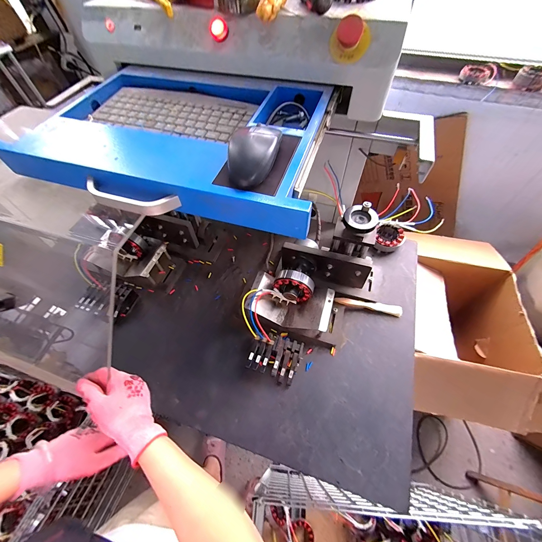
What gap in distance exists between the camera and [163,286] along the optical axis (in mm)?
645

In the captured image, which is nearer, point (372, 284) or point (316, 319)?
point (316, 319)

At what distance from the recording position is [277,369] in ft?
1.712

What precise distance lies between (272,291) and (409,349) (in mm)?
322

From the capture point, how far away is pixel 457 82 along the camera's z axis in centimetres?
92.4

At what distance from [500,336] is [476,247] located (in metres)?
0.351

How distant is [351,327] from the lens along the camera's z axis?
58.6cm

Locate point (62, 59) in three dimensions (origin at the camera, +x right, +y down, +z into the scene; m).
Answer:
(-1.125, -1.143, 1.385)

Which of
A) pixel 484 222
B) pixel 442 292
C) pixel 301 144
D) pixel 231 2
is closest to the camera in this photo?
pixel 301 144

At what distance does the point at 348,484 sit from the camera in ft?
1.435

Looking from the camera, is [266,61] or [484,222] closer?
[266,61]

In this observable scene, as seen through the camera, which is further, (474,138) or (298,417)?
(474,138)

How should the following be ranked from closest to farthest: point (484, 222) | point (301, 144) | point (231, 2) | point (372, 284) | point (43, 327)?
point (301, 144) → point (231, 2) → point (372, 284) → point (43, 327) → point (484, 222)

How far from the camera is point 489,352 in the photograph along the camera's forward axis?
0.979m

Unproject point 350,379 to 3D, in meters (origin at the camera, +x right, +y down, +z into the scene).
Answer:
(0.162, 0.223, 0.526)

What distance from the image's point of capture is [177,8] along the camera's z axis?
1.459 feet

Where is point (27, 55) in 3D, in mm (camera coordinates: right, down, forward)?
(-1290, -1142, 1359)

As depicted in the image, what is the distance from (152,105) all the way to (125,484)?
47.87 inches

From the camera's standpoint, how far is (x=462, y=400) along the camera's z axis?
2.707 ft

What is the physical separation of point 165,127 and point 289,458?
61.1 cm

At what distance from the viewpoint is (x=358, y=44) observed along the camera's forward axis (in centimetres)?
38.8

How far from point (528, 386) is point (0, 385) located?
1.784 m

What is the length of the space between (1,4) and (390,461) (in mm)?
2391
